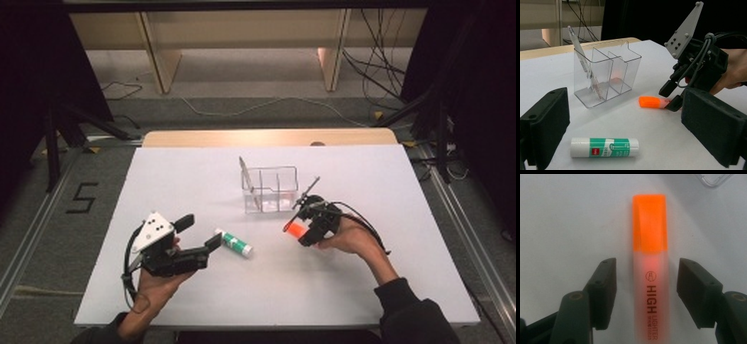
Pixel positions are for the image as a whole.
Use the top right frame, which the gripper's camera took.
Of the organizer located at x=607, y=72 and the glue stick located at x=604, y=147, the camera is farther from the organizer.
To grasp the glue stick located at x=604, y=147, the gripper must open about 2.5 centimeters.
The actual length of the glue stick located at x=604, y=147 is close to 9.5 centimeters.
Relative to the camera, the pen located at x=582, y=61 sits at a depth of 26.2 centimeters.
